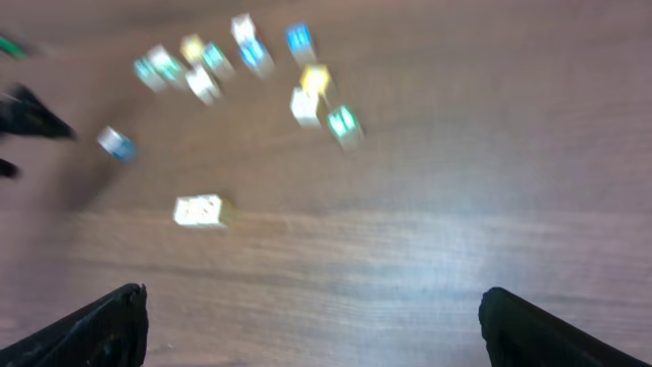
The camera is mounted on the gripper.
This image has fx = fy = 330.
the cube near 342,120 left-right relation to gripper:
right
TCP approach distance the cube near 342,120:
0.30 m
